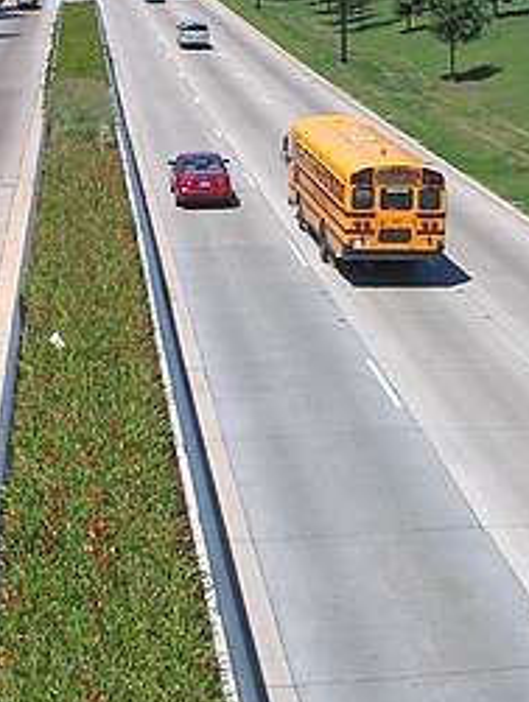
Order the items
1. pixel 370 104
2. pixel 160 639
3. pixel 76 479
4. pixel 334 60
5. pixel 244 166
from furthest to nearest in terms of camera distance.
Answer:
pixel 334 60
pixel 370 104
pixel 244 166
pixel 76 479
pixel 160 639

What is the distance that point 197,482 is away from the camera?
17095 millimetres

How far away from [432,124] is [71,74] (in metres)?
17.8

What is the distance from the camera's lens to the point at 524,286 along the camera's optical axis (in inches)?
1166

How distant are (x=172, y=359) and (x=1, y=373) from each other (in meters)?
3.03

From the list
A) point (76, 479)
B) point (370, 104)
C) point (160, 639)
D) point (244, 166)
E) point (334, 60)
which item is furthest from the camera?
point (334, 60)

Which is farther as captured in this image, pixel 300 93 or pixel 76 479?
pixel 300 93

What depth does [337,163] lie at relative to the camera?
30700mm

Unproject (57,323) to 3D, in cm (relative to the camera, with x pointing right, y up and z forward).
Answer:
(-304, 41, 2384)

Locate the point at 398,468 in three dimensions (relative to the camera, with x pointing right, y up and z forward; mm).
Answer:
(1627, -1422, 19495)

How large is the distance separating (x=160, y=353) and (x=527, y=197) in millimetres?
17983

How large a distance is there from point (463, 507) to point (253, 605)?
3529 millimetres

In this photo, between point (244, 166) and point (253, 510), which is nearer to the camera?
point (253, 510)

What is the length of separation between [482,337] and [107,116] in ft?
84.8

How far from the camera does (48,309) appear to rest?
24.8 metres

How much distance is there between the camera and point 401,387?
2308cm

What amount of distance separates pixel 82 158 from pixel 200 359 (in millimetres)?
17350

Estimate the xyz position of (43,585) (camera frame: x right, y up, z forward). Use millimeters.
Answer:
(-1955, -2081, 14427)

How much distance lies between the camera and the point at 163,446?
18.4 meters

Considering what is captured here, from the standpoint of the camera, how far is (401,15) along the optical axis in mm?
76417

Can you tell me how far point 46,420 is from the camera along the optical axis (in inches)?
751

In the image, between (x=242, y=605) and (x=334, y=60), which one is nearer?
(x=242, y=605)

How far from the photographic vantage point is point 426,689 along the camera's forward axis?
13.8 metres
